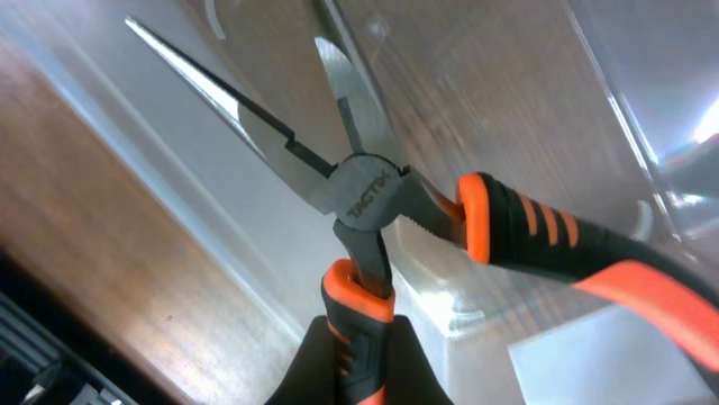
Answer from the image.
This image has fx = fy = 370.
lens-to-point (173,176) distance = 250 mm
depth reading for point (635,104) = 191 mm
true distance point (331,258) to point (472,169) = 113 mm
